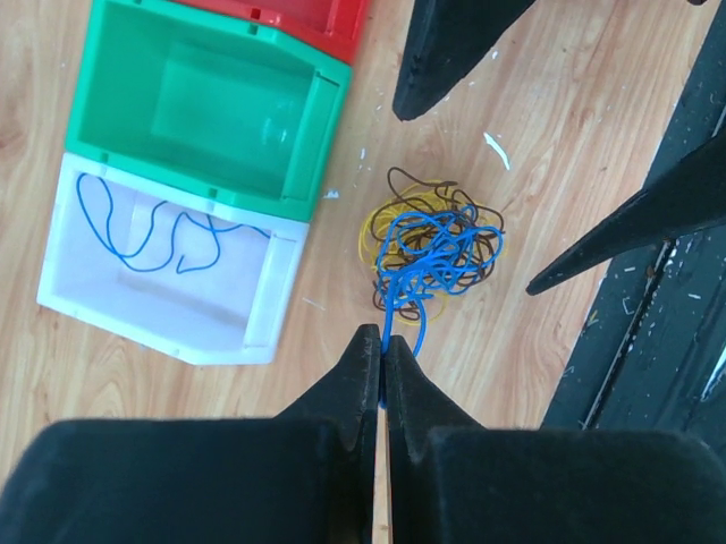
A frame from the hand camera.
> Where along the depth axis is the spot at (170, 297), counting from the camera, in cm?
Around 45.1 cm
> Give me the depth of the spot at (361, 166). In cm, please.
Around 40.2 cm
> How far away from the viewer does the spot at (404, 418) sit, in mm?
Around 79 mm
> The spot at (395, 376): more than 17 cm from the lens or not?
Nope
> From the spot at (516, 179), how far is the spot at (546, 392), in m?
Around 0.173 m
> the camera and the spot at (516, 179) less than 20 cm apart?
Nope
